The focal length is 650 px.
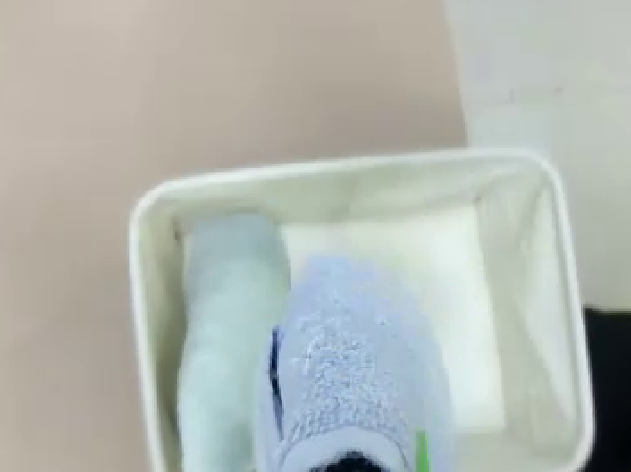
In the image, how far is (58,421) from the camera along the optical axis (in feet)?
1.633

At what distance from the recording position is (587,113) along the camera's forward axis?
156.1cm

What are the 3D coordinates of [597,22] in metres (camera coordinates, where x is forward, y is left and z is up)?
(1.617, -0.766, 0.606)

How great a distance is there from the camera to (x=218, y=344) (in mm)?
407

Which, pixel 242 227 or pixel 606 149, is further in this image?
pixel 606 149

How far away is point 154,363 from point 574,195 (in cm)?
135.7

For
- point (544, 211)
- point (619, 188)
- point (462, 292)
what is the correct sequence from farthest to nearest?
point (619, 188) > point (462, 292) > point (544, 211)

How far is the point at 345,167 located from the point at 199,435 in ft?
0.611

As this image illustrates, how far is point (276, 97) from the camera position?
0.555 meters

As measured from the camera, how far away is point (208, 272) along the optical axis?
0.442m

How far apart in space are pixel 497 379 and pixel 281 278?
8.20 inches

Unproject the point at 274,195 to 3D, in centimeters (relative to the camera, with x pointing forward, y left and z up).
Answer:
(44.3, 2.8, 2.8)

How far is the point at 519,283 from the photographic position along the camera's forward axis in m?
0.474

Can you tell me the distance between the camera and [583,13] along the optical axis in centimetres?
161.9

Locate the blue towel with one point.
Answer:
(349, 390)

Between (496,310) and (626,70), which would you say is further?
(626,70)

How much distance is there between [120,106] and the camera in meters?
0.547

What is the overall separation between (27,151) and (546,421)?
19.01 inches
